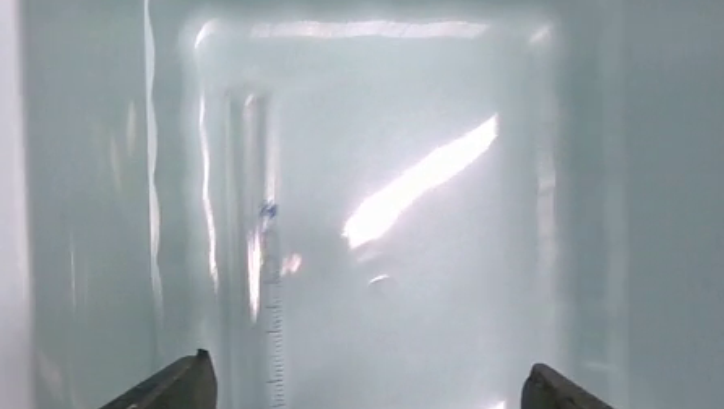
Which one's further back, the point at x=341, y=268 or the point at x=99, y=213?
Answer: The point at x=341, y=268
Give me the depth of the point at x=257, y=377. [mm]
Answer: 301 millimeters
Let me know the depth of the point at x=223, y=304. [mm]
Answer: 301 millimeters
